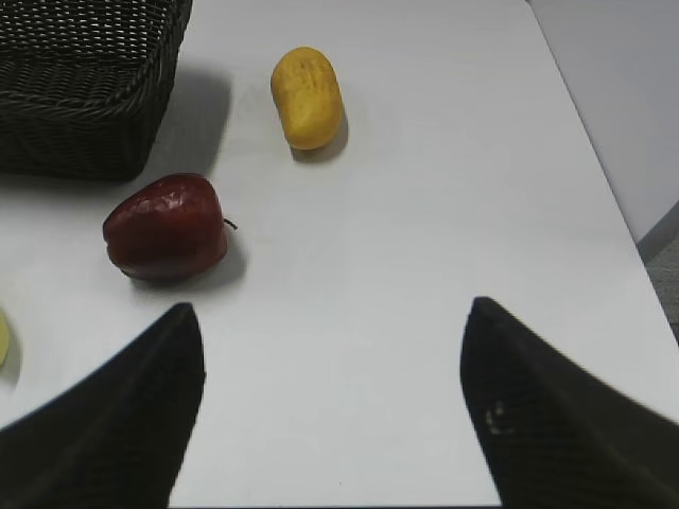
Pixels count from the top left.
nearer item, the point at 610,489 vs the point at 592,215 ... The point at 610,489
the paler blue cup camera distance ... Not in frame
measured depth of the point at 50,31 ... 47.3 cm
red apple (x, y) ... 167,228
